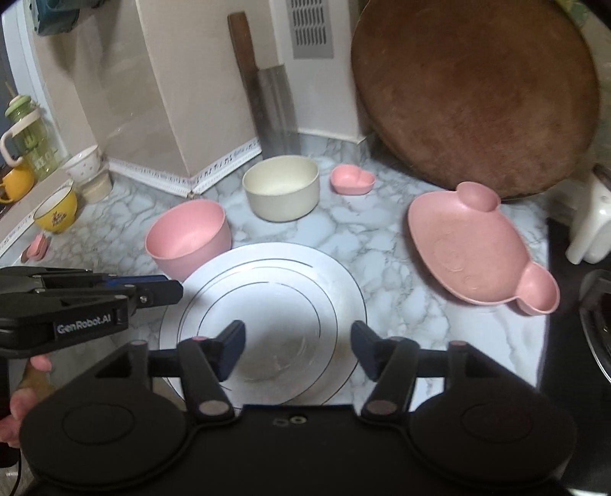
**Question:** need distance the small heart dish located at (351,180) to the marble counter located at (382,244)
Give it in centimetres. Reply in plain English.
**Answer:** Looks like 15.6 centimeters.

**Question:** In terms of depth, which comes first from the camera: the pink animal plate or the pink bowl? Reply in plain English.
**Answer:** the pink animal plate

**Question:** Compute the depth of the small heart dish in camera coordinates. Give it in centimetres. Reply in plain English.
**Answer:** Somewhere near 46.5 centimeters.

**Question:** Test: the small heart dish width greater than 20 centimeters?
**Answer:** Nope

